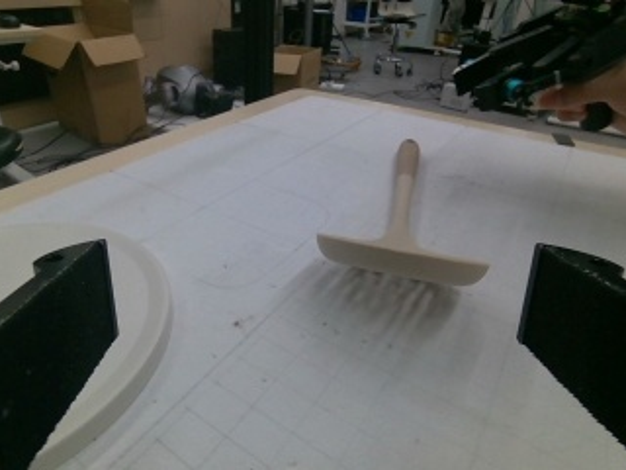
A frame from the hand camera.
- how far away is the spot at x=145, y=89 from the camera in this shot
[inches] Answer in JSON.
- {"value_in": 100.6}
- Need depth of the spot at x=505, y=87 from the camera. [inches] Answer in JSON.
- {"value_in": 14.3}
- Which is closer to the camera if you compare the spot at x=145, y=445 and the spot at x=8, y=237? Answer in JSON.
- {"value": "spot at x=145, y=445"}
